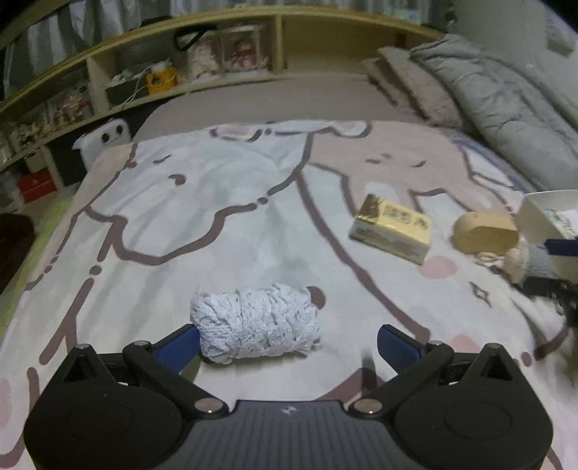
the white crocheted roll at [274, 320] real width - 1.5 in
the white crocheted roll at [274, 320] major axis length - 2.6 in
deeper of the yellow tissue pack and the cartoon-print blanket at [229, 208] - the cartoon-print blanket
